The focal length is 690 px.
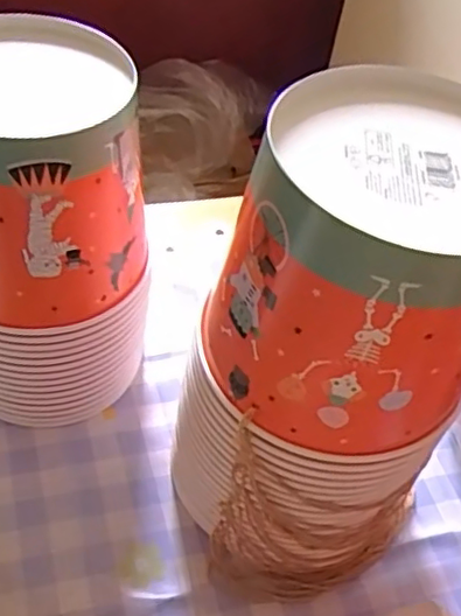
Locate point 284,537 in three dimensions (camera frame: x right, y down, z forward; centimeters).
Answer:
(3.4, 14.5, 43.1)

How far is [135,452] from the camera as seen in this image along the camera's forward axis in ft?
1.69

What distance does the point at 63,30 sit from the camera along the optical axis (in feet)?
1.40

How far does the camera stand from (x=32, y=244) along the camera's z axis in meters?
0.39

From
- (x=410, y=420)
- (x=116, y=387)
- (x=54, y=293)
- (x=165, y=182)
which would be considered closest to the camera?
(x=410, y=420)

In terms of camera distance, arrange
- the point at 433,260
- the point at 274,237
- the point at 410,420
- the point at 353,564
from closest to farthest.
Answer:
the point at 433,260, the point at 274,237, the point at 410,420, the point at 353,564

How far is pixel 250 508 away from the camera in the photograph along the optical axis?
419mm

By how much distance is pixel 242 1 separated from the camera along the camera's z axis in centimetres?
100.8

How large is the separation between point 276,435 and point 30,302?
17.6 centimetres

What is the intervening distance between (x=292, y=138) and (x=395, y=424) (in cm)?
14.7

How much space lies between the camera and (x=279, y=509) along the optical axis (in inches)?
16.11

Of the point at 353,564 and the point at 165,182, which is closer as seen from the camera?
the point at 353,564

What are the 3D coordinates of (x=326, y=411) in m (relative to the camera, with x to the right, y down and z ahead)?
(0.047, 0.051, 0.339)

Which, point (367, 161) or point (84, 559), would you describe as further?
point (84, 559)

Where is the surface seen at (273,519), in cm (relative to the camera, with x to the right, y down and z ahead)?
(2.7, 13.0, 41.9)

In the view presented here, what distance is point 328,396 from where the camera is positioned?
1.091 ft

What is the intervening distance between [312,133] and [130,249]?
163mm

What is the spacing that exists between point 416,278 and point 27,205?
212 millimetres

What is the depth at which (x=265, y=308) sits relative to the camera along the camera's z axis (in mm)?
327

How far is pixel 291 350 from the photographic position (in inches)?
12.81

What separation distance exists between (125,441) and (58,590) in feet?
0.40

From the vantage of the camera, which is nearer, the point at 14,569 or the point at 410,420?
the point at 410,420
